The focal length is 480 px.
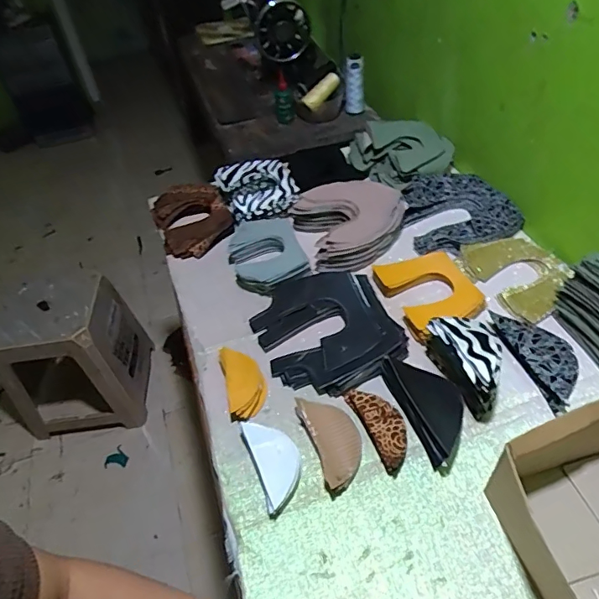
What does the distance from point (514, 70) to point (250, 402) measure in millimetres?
653

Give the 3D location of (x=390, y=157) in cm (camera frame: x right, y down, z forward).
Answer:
(17.1, -26.7, 90.6)

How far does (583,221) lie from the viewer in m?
0.711

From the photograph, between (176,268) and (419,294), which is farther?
(176,268)

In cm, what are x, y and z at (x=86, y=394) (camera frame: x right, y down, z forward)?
(-67.2, 30.1, 152.4)

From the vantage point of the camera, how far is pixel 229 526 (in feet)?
1.805

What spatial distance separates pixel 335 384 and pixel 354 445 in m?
0.089

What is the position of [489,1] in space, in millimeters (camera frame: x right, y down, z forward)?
(300, -470, 760)

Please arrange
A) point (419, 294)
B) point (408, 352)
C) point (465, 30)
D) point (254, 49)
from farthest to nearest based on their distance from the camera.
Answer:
point (254, 49), point (465, 30), point (419, 294), point (408, 352)

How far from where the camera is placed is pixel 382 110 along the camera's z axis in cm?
115.5

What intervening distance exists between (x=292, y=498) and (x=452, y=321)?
0.298 metres

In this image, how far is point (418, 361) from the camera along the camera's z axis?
0.687 m

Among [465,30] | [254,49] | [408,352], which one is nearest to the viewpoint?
[408,352]

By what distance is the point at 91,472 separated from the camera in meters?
1.367

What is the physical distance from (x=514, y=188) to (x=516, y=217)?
0.075m

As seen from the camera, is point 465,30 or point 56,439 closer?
point 465,30

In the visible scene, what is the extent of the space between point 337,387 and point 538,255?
0.410m

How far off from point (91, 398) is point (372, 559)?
1.244 meters

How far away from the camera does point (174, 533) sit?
1318 mm

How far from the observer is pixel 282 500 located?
54.7 cm

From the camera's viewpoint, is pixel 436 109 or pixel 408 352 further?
pixel 436 109

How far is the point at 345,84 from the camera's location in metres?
1.131

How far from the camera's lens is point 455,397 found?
61.0 cm
